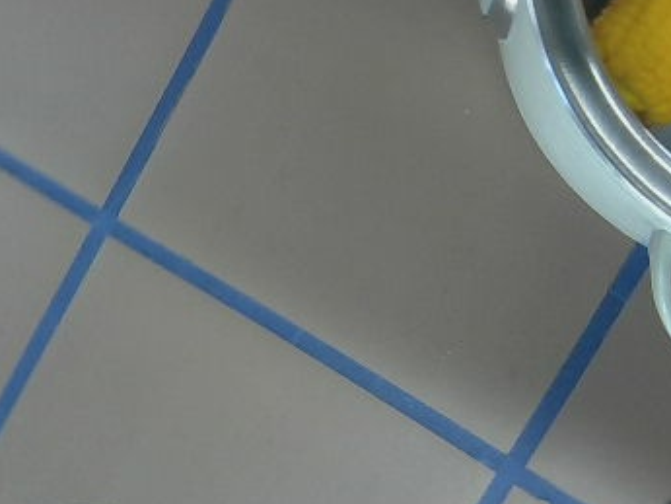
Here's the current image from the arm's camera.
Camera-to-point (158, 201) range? ~46.1cm
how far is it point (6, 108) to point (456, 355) ~26.6cm
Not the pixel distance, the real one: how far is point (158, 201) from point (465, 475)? ~20.5cm
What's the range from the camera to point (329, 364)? ~45.3cm
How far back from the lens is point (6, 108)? ~47.0cm
